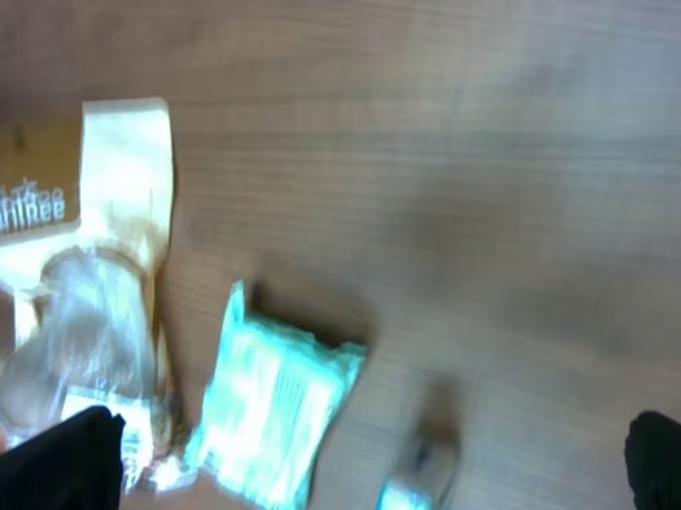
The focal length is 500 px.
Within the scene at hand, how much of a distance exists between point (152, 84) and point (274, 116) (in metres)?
0.076

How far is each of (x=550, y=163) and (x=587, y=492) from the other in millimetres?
165

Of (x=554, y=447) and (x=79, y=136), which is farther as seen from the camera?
(x=79, y=136)

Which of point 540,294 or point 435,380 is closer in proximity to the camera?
point 540,294

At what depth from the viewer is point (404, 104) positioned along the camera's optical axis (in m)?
0.238

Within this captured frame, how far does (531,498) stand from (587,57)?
0.217m

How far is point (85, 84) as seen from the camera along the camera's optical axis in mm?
300

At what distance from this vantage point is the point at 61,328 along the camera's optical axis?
0.310m

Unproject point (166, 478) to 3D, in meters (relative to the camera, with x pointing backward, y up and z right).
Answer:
(-0.317, -0.137, -0.105)

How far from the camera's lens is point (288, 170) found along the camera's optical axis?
10.43 inches

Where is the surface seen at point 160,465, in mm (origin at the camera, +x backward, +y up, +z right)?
(-313, -127, -108)

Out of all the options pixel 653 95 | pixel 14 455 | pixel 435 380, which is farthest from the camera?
pixel 435 380

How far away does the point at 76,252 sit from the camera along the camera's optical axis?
274 millimetres

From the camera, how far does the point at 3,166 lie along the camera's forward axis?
281 millimetres

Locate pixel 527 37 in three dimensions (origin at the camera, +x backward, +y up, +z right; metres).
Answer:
(-0.213, 0.096, 0.082)

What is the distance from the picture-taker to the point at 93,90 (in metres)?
0.298

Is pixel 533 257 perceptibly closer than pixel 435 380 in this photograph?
Yes

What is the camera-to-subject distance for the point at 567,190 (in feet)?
0.716

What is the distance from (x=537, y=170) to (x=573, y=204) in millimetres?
22

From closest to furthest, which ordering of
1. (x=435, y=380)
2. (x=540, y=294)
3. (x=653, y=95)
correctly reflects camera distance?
(x=653, y=95)
(x=540, y=294)
(x=435, y=380)

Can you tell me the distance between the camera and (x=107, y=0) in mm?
285

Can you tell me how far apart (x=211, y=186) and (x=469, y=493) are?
21.8cm

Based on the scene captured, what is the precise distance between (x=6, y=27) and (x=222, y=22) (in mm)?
144
